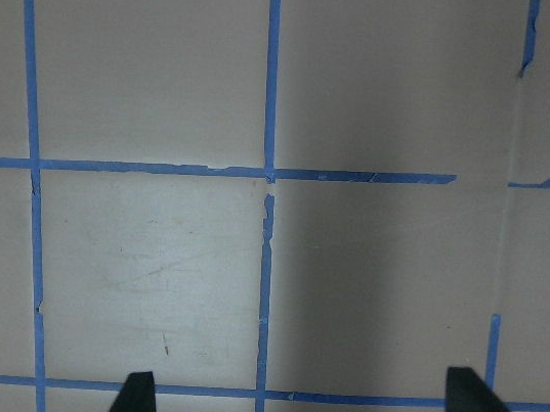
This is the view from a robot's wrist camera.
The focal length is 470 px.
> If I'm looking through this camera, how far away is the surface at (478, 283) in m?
0.497 m
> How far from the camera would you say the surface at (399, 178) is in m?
0.481 m
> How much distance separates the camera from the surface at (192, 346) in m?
0.506 m
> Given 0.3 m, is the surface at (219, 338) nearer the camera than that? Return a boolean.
False
